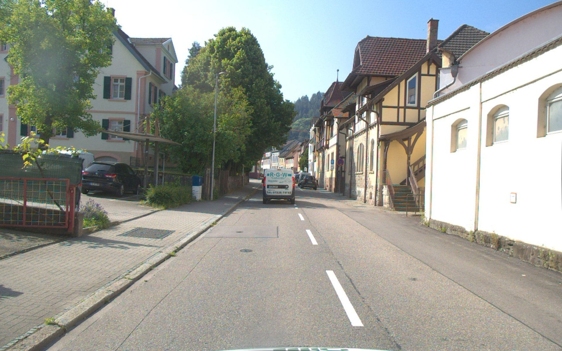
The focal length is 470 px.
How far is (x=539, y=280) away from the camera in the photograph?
25.0ft

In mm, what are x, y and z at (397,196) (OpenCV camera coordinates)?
(5867, 1220, 24855)

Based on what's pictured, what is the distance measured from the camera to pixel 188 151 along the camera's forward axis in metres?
25.0

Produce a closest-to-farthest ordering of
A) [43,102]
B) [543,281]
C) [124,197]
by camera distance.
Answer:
[543,281]
[124,197]
[43,102]

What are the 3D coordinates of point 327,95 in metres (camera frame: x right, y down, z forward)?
(5.77, -9.95, 64.10)

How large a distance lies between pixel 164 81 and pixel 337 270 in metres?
37.0

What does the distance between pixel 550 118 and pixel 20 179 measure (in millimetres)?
10839

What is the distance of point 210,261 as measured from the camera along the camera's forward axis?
8.37 meters

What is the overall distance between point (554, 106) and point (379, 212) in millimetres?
13322

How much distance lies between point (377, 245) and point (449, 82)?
930 cm

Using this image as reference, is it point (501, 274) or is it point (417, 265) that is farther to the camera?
point (417, 265)

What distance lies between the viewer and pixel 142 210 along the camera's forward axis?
1664 centimetres

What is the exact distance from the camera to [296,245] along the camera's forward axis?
10.4m

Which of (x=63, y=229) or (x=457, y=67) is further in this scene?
(x=457, y=67)

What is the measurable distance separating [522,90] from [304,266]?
5.96 metres

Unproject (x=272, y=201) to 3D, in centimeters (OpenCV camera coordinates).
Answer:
(-74, 160, 2728)

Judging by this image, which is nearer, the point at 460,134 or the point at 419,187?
the point at 460,134

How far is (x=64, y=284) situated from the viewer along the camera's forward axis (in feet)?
19.8

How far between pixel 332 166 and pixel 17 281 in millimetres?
44096

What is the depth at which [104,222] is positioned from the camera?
1152cm

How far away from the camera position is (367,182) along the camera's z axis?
99.8ft

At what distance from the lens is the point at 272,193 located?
24.8 meters

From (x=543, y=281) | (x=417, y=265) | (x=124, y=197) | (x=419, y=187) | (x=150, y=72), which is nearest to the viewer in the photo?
(x=543, y=281)
